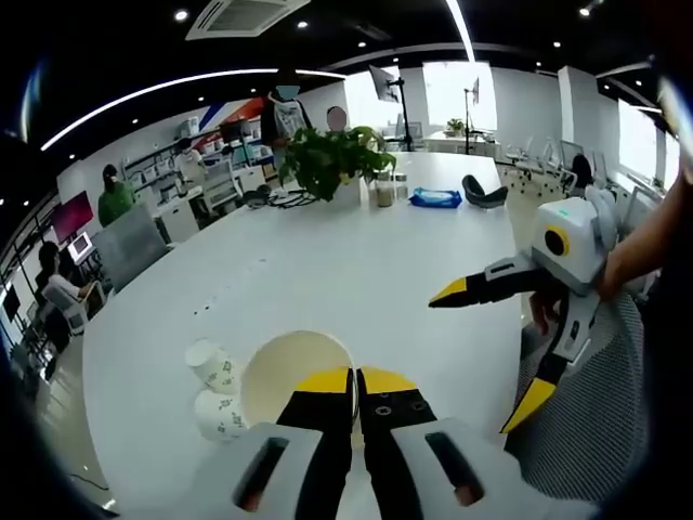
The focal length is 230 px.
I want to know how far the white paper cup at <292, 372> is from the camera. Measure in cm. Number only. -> 12.4
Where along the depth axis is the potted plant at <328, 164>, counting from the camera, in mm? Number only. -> 628
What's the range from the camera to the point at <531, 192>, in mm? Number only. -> 2808
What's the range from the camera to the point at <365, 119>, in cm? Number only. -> 505.4
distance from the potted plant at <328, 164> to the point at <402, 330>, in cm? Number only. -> 50.7
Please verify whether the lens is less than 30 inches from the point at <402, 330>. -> Yep
